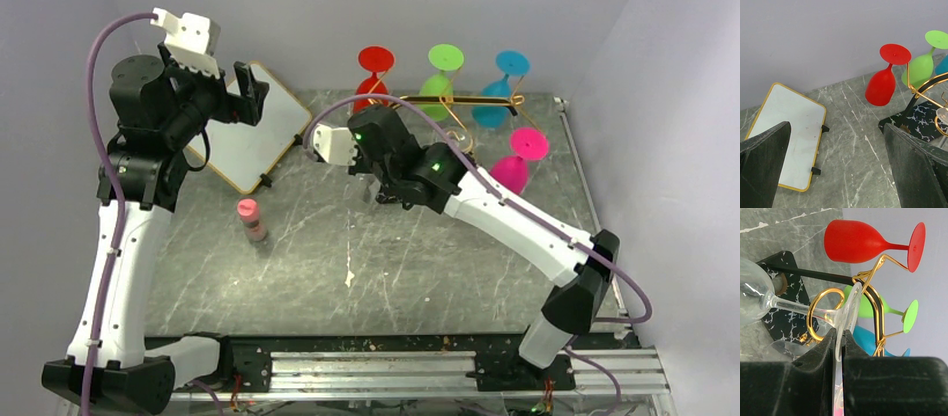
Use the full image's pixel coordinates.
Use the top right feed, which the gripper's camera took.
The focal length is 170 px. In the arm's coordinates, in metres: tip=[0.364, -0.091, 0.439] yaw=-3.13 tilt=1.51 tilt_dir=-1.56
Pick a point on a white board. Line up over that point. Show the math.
White board: pixel (800, 131)
Going straight down, the gripper lands at: (839, 199)
Gap right in the picture ≈ -0.127 m
Gap up in the picture ≈ 0.184 m
Picture right, in the arm's axes = (cos(yaw), sin(yaw)) = (cos(-3.13), sin(-3.13)) = (-1.000, -0.012)
Picture up, in the arm's axes = (-sin(yaw), cos(yaw)) = (0.012, -1.000)
Move = gap right × picture right + gap up × picture up = -0.127 × (-1.000, -0.012) + 0.184 × (0.012, -1.000) = (0.129, -0.182) m
Goal = tip + move = (0.364, -0.091) + (0.129, -0.182) = (0.493, -0.273) m
Length of the move = √(0.129² + (-0.182)²) = 0.223 m
Lined up to begin with (within 0.02 m)? 0.223 ≥ 0.02, so no
